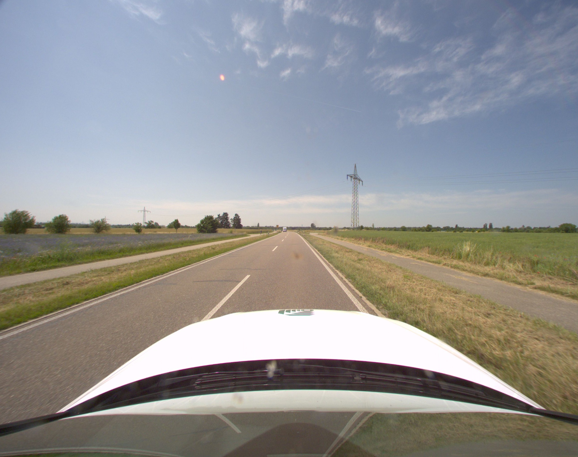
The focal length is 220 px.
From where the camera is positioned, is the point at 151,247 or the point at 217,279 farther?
the point at 151,247

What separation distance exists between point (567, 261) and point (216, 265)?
12598mm

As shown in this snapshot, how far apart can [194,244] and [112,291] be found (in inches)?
771

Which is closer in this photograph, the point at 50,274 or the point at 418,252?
the point at 50,274

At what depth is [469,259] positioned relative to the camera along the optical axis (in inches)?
415

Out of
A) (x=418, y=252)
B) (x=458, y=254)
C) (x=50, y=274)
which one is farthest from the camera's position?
(x=418, y=252)

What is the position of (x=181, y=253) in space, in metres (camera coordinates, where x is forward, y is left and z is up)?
(14.70, 7.59, -1.78)

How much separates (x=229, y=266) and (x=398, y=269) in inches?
258

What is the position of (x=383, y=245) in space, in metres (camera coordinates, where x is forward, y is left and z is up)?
(18.78, -7.85, -1.57)

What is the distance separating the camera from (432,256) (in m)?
13.1

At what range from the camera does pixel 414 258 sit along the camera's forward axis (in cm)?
1254

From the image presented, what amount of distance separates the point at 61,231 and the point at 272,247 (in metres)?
65.1

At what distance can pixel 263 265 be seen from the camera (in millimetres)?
8956

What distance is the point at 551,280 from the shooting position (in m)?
6.71

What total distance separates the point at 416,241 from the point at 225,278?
1740 cm

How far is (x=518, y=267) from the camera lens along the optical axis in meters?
8.42

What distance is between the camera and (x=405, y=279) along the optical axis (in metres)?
6.03

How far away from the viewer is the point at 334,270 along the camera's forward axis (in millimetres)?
7753

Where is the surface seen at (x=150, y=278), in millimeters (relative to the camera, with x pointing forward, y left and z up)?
(7027, 4632, -1646)

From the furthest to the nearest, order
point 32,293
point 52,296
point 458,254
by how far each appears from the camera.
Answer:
1. point 458,254
2. point 32,293
3. point 52,296

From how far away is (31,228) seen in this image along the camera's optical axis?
51.1 m

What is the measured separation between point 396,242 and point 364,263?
13.0 metres

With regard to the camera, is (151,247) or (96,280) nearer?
(96,280)
